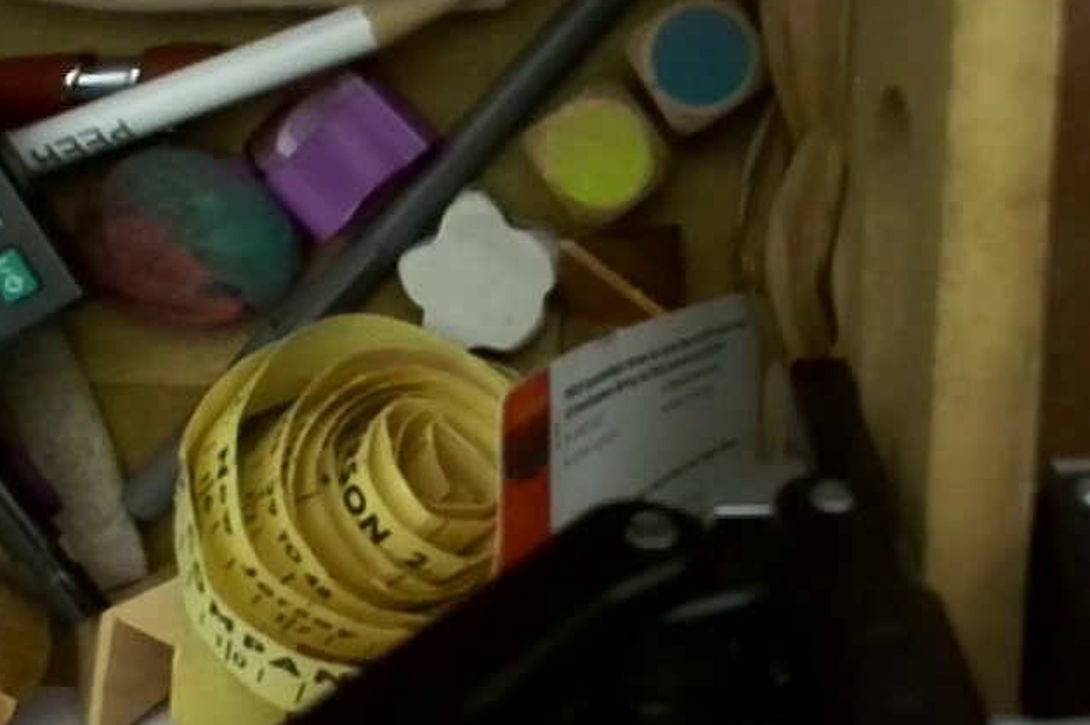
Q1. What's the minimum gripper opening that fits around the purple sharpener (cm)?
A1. 2.6 centimeters.

